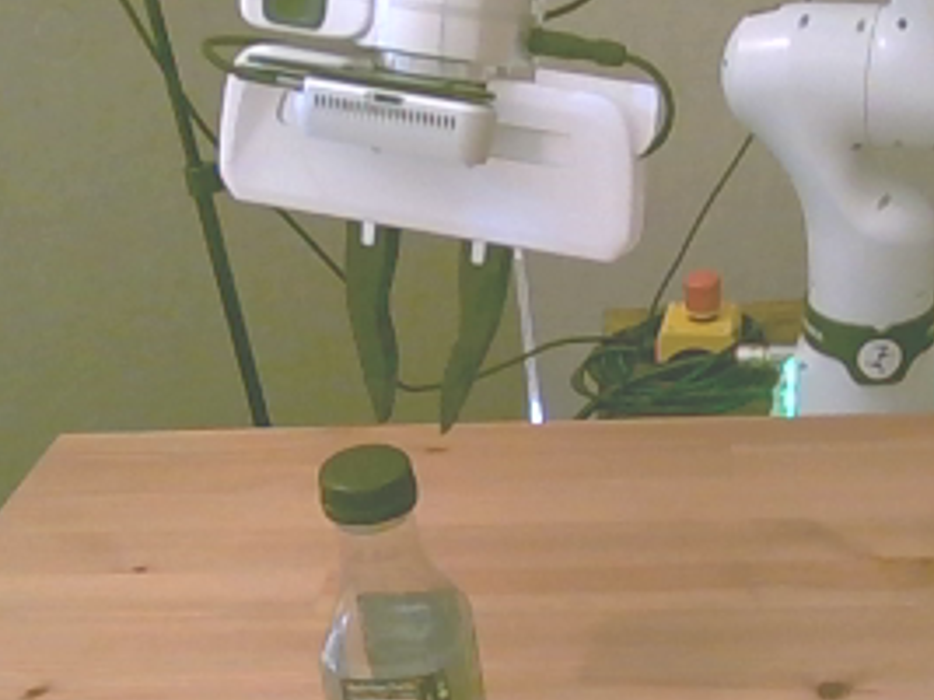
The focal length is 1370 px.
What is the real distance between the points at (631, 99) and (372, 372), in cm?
18.2
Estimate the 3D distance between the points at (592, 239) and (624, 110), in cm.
5.8
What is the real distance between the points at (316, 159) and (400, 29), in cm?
8.2
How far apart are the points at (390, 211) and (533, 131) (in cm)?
7.8
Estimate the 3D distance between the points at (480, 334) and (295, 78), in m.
0.141
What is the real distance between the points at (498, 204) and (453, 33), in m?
0.077
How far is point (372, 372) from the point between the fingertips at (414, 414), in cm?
3.0
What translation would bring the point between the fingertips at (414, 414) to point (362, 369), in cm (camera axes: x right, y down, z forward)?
-2.3, -2.1, -1.5
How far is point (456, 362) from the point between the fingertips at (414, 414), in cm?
4.2
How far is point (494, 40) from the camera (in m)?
0.589
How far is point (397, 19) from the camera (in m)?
0.578
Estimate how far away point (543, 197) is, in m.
0.619
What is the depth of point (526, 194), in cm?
61.9
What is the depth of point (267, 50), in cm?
60.9
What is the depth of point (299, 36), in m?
0.604
